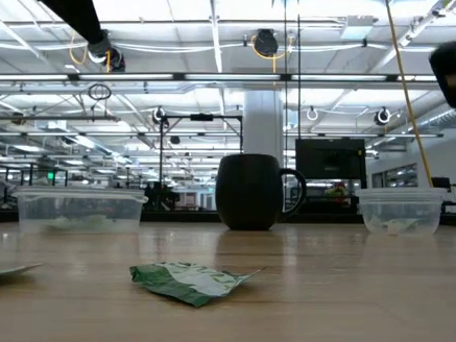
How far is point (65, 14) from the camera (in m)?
0.265
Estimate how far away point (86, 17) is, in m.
0.237
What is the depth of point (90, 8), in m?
0.237
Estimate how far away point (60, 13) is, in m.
0.264
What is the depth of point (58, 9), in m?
0.264
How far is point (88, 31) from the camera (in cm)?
26.8
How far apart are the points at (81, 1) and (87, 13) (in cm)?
0.8
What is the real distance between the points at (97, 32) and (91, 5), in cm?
3.4
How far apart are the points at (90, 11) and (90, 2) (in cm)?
0.6
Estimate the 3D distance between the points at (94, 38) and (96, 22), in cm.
3.1
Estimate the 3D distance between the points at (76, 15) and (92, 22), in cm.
1.1
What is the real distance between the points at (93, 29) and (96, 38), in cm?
0.7
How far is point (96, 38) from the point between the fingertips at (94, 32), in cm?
1.3
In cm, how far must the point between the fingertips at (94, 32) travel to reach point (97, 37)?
1.3
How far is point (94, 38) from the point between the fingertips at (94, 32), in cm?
1.3
